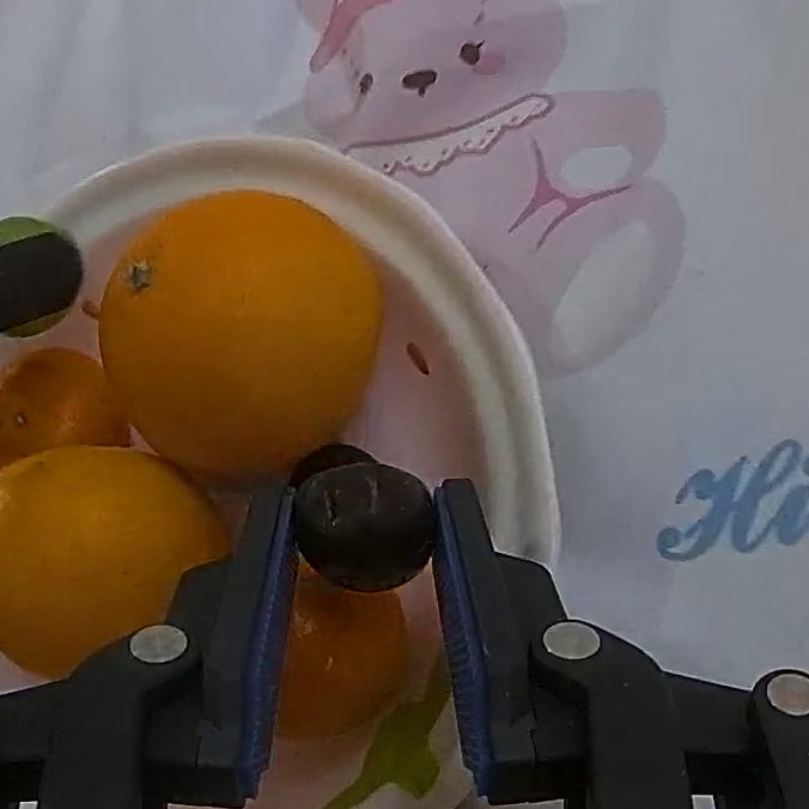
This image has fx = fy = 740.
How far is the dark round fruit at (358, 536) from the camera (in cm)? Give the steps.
True span ≈ 2.1 cm
Opposite edges: (342, 588), (383, 464)
Apparent span = √((383 - 342)² + (588 - 464)²) = 131 px
Depth = focal length · true span / apparent span = 740 · 2.1 / 131 = 11.9 cm
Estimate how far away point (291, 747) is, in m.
0.15
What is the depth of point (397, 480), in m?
0.12
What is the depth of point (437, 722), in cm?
12.6
